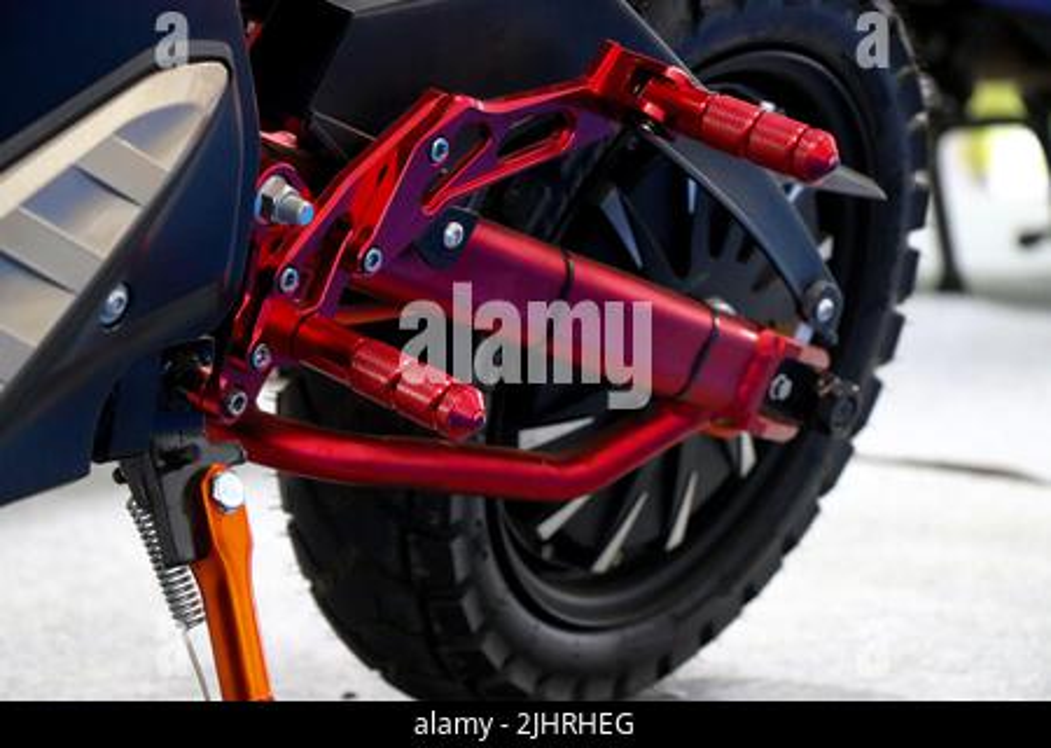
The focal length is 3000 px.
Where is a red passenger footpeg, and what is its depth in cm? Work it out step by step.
Pixel: (743, 129)
Edges: (643, 89), (837, 167)
Size in pixels = √((837 - 643)² + (167 - 89)²) = 209 px
Physical size ≈ 10.6 cm
Distance from the camera = focal length · physical size / size in pixels = 3000 · 10.6 / 209 = 152.2 cm
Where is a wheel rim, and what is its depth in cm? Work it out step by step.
Pixel: (697, 475)
Edges: (575, 625), (790, 50)
Size in pixels = √((790 - 575)² + (625 - 50)²) = 614 px
Physical size ≈ 36.5 cm
Distance from the camera = focal length · physical size / size in pixels = 3000 · 36.5 / 614 = 178.3 cm
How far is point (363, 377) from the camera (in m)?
1.447
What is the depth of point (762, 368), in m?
1.701
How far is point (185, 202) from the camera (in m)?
1.356
